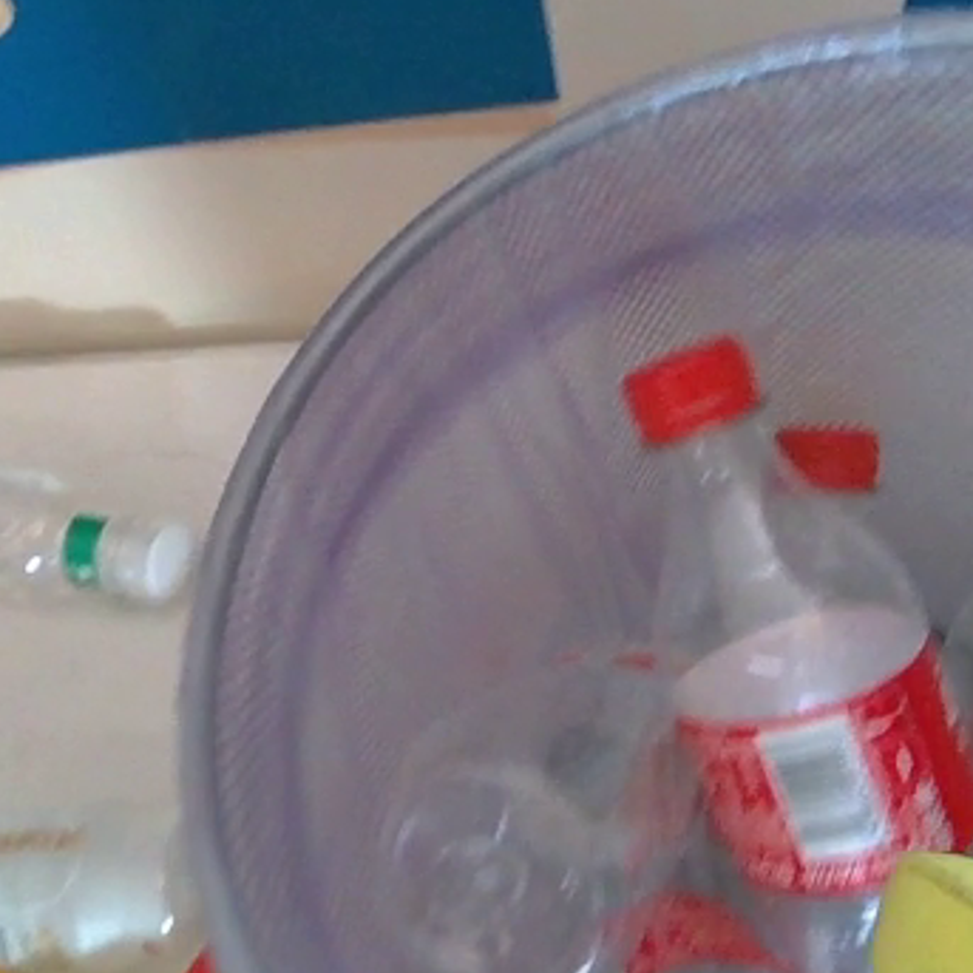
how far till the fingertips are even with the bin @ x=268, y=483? 13.3 centimeters
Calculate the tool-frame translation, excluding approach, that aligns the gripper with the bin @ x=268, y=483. Left by 1.8 centimeters / down by 2.3 centimeters
